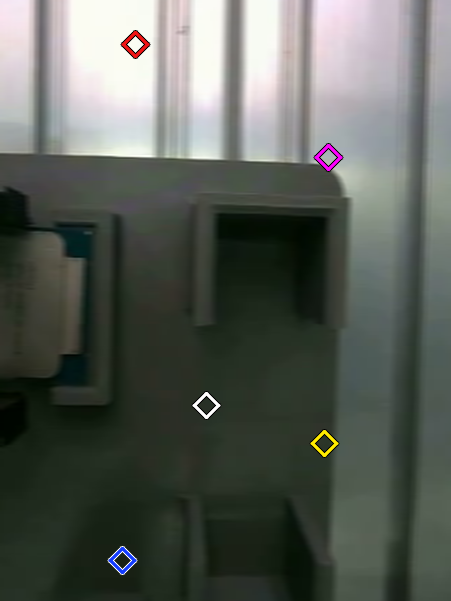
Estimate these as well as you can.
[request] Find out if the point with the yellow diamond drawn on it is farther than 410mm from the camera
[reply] No.
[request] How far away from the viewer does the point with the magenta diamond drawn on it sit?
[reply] Roughly 178mm.
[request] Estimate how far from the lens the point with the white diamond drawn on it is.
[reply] Roughly 176mm.
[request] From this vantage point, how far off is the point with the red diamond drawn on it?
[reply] Roughly 172mm.
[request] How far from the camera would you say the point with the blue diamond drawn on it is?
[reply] Roughly 179mm.
